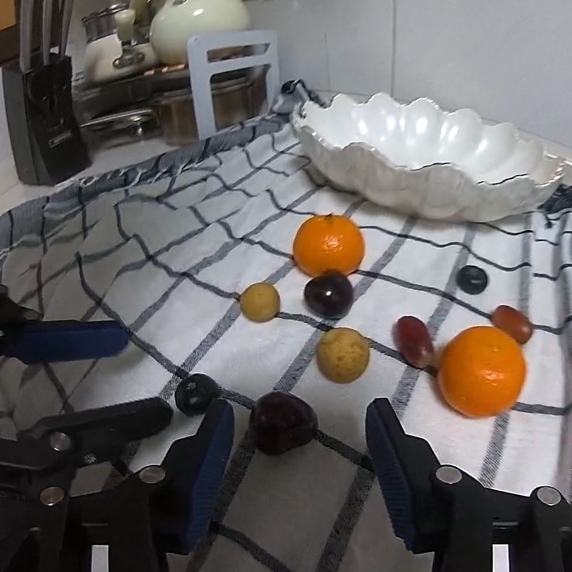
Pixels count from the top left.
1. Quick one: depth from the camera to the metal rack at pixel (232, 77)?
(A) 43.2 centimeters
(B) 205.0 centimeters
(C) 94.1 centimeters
A
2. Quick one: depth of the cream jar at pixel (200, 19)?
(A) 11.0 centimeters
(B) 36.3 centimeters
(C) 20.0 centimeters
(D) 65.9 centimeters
B
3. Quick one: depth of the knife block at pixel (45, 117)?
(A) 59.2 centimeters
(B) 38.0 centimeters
B
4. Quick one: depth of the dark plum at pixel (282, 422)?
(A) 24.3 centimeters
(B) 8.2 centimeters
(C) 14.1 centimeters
C
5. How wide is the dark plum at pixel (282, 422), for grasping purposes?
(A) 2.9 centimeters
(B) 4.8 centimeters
A
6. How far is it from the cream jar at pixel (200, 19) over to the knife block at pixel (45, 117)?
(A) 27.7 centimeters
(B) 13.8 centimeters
A
